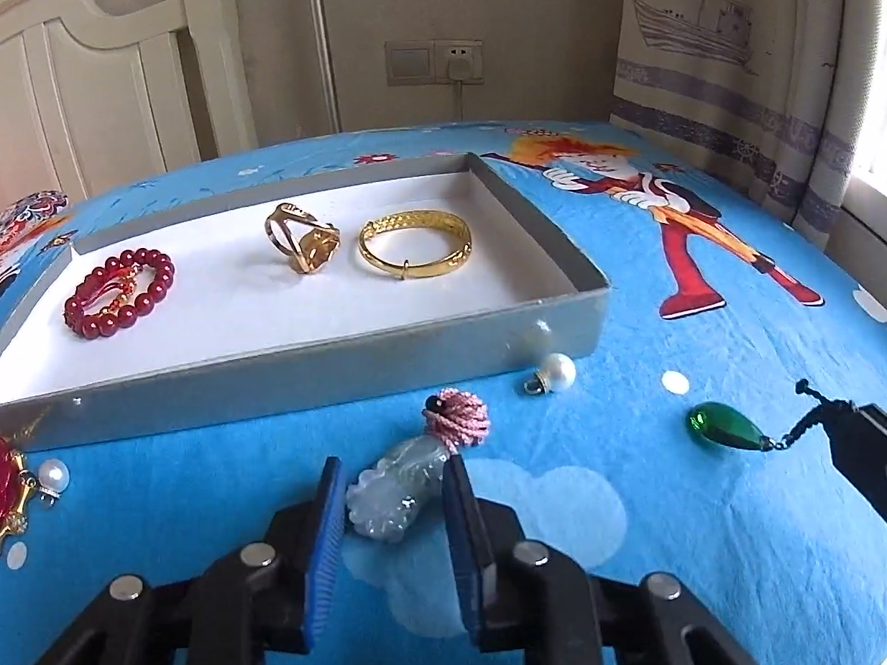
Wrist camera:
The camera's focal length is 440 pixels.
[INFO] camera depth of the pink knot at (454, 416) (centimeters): 13.4
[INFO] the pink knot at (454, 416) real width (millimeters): 21
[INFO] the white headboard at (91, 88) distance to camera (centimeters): 62.3
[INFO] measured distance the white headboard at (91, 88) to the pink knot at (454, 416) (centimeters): 99.8
